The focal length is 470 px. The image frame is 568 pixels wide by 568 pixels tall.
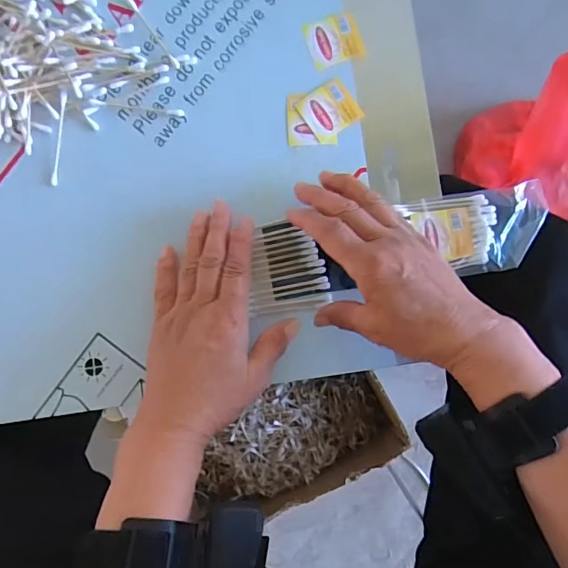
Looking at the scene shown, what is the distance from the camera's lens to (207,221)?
1.179ft

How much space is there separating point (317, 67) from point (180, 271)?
20.0 centimetres

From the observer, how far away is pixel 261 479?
733 millimetres

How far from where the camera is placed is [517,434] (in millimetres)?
269

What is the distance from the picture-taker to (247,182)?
1.279 ft

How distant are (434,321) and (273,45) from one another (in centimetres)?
26.0

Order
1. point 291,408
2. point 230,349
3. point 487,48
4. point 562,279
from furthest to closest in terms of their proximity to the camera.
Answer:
1. point 487,48
2. point 291,408
3. point 562,279
4. point 230,349

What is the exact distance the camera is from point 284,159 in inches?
15.23

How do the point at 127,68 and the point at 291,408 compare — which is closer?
the point at 127,68

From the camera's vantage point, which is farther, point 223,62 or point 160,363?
point 223,62

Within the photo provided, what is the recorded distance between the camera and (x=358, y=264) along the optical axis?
30.9 centimetres

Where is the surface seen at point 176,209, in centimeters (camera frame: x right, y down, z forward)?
(-8.9, -6.1, 39.2)

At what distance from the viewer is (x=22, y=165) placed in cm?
37.9

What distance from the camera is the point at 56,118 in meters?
0.374

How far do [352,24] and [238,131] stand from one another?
129mm

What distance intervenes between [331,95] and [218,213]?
136mm

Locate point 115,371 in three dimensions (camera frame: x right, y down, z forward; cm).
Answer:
(-13.3, 6.9, 37.6)

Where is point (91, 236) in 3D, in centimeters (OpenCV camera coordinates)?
(-15.9, -3.9, 39.1)

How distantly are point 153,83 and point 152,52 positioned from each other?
2.6cm

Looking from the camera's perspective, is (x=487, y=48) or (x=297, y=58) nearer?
(x=297, y=58)

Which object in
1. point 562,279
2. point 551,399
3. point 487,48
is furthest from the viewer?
point 487,48

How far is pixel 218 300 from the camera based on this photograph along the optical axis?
13.17 inches

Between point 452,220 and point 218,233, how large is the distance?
18.1 centimetres
